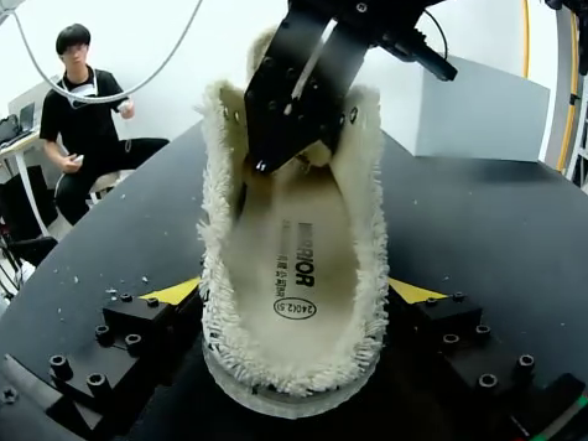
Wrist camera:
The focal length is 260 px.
<question>Does point (363, 123) lie beyond 7 centimeters of the camera?</question>
<answer>yes</answer>
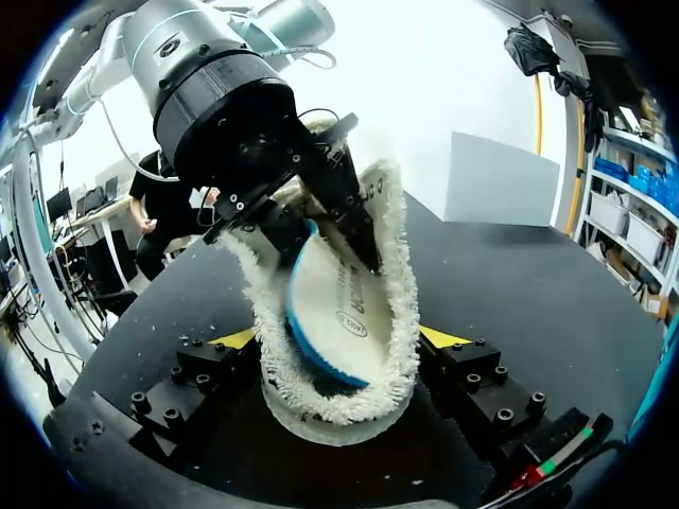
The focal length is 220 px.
<question>Does point (240, 218) lie beyond 20 centimeters of the camera?</question>
<answer>no</answer>
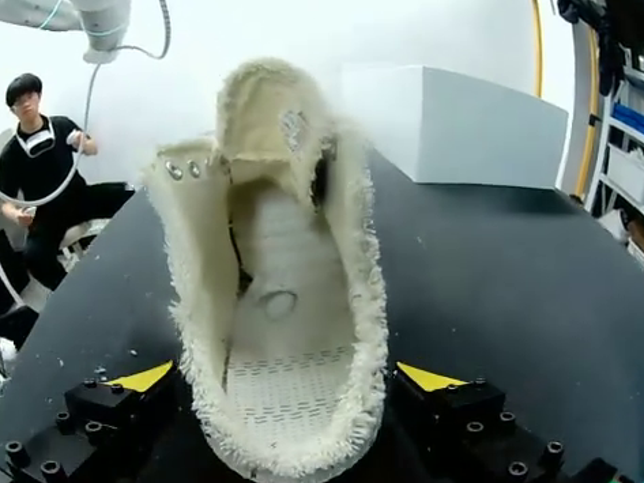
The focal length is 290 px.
<question>Does point (385, 31) lie beyond 70 centimeters of the camera?</question>
<answer>yes</answer>
